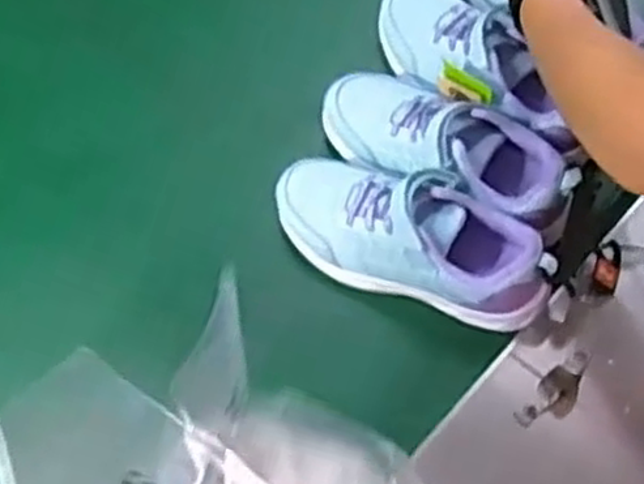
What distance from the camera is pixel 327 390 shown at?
809mm

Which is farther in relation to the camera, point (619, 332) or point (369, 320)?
point (369, 320)

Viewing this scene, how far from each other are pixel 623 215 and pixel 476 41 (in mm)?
187

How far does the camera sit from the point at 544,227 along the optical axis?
2.316 ft

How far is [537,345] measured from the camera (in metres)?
0.695

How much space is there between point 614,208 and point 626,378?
138mm

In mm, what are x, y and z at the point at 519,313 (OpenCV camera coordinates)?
(154, 56, 709)

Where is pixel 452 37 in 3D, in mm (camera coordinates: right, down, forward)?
(111, -173, 788)

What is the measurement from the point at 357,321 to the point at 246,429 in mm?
374

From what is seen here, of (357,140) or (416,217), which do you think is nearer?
(416,217)

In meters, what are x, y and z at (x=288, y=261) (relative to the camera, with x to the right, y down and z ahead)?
(-0.030, 0.018, 0.840)

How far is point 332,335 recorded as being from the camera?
32.13 inches

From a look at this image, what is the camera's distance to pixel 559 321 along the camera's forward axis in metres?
0.700

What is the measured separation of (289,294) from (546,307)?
242 mm

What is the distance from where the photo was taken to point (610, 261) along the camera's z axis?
70.1cm

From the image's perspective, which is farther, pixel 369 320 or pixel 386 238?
pixel 369 320

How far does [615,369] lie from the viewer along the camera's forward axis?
70.3 cm

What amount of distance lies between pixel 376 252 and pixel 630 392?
22.3cm

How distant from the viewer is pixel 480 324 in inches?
28.31

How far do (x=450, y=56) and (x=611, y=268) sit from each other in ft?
0.746

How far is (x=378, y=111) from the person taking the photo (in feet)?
2.520
